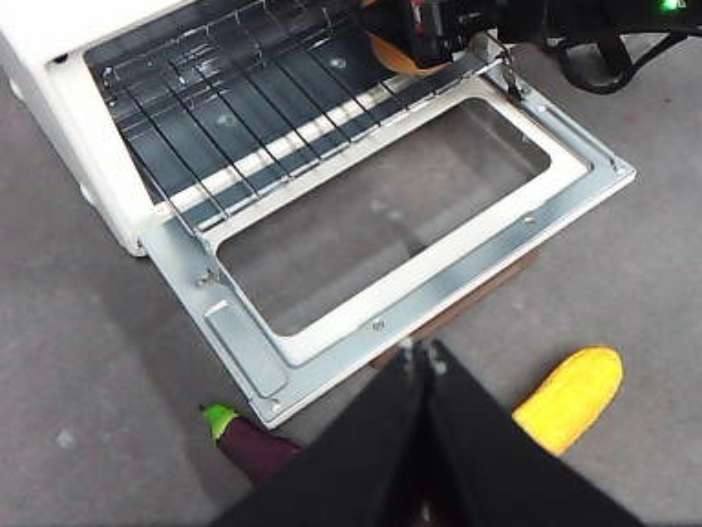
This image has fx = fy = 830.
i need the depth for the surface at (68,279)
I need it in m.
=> 0.587 metres
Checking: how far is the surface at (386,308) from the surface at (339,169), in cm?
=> 12.1 centimetres
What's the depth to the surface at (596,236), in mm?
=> 565 millimetres
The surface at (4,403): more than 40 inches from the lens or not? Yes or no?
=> No
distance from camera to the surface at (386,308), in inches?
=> 19.8 inches
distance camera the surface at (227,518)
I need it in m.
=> 0.083 metres
